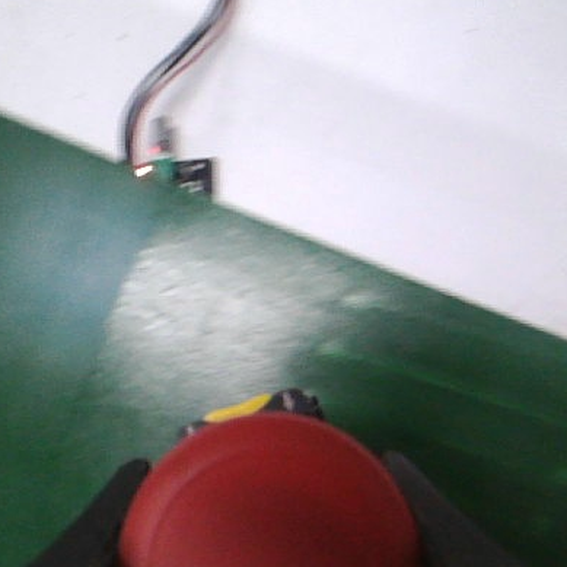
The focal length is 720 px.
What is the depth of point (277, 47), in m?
0.287
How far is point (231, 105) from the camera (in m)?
0.286
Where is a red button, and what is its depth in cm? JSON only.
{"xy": [271, 538], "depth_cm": 8.2}
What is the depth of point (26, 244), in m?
0.222
